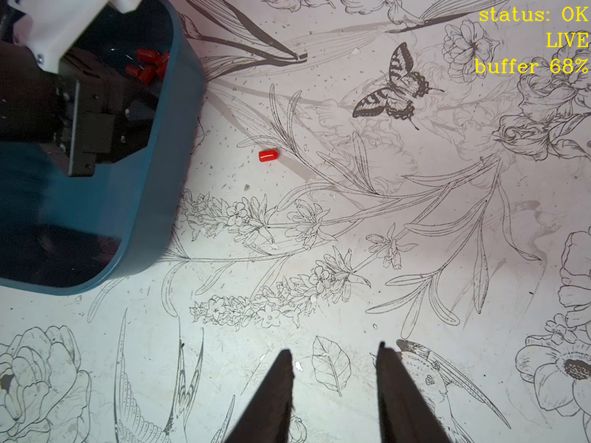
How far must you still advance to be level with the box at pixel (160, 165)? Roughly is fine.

15 centimeters.

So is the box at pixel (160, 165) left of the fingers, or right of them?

Left.

